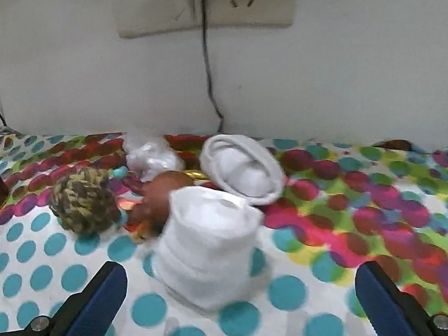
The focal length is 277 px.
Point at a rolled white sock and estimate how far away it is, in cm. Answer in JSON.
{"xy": [207, 247], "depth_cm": 11.9}
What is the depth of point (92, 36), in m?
0.233
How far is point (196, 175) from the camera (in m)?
0.205
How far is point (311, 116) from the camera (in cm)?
26.2
